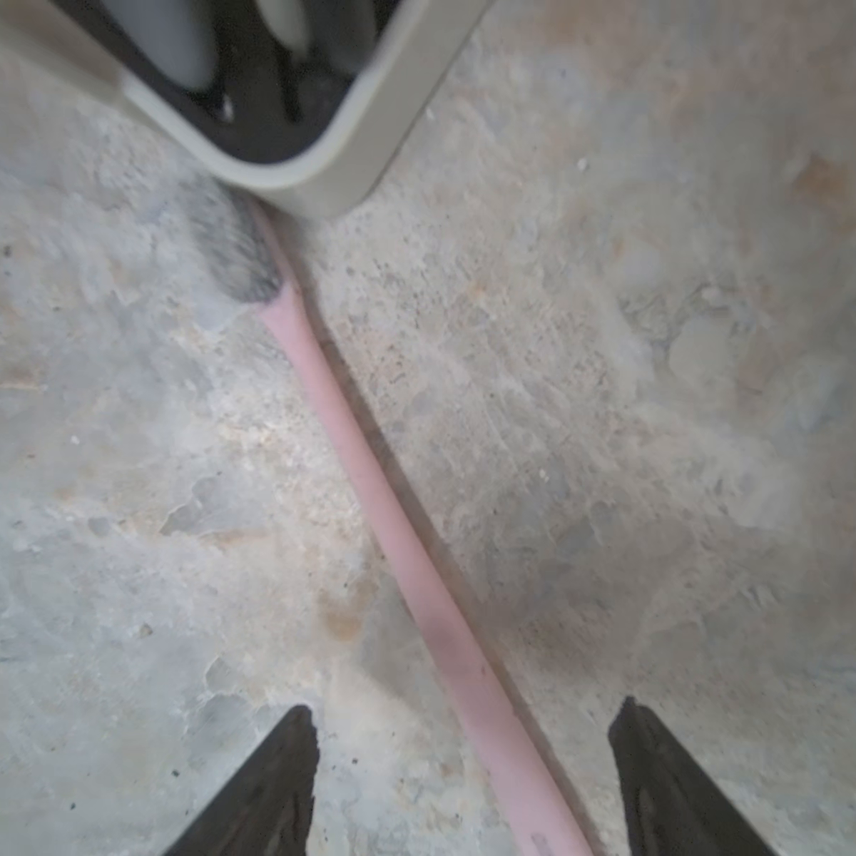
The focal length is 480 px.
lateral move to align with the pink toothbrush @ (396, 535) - Left 0.6 inches
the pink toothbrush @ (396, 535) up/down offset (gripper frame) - Up 1.0 inches
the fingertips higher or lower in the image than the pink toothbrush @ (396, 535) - Lower
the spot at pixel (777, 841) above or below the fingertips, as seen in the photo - Below
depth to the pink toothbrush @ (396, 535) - 4.2 inches
